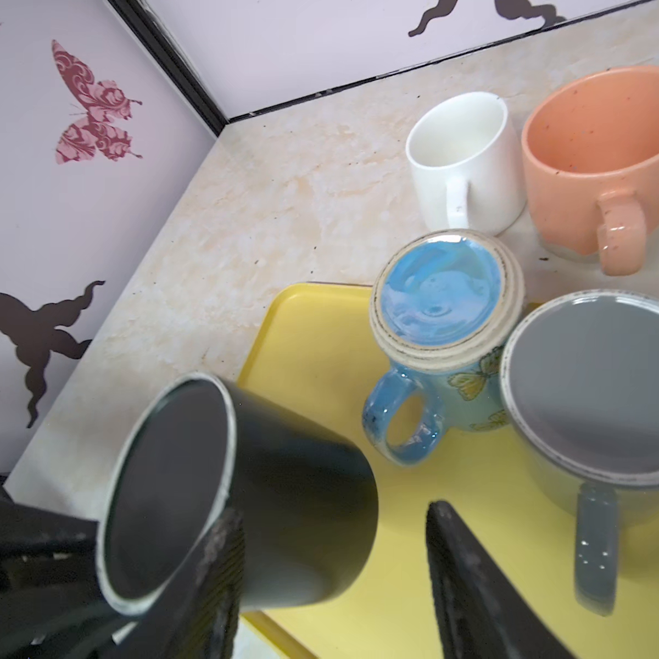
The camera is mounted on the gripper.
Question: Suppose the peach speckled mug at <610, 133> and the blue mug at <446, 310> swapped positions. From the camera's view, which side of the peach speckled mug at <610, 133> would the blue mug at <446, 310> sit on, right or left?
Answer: right

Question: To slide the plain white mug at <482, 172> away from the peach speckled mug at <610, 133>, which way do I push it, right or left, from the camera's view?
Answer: left

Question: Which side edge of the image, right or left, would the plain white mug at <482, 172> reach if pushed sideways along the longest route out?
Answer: left

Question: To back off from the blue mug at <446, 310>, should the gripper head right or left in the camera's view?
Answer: left

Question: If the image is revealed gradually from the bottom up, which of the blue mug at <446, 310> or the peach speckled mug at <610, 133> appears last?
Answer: the peach speckled mug

